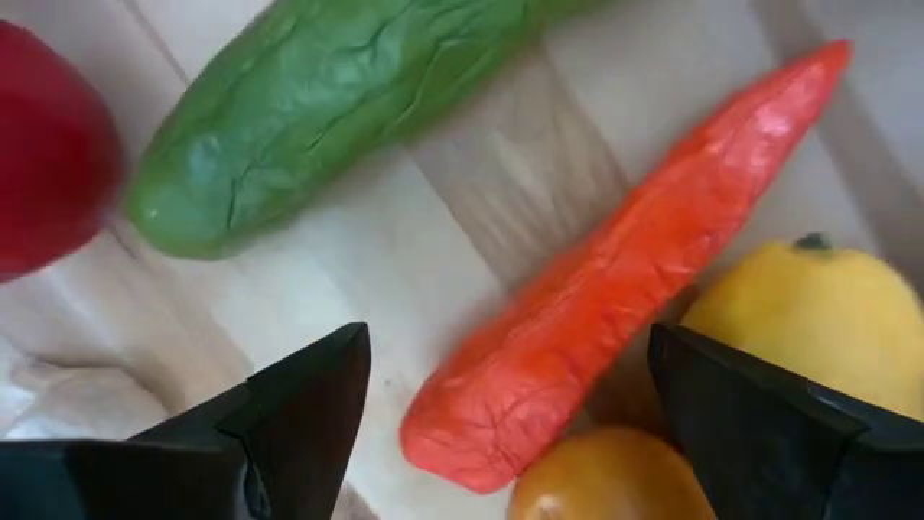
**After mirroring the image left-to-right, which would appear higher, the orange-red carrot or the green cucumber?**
the green cucumber

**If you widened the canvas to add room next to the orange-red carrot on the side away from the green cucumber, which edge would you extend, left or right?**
right

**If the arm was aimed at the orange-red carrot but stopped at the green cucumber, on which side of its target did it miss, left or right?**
left

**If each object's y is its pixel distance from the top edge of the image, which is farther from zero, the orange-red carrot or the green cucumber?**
the orange-red carrot

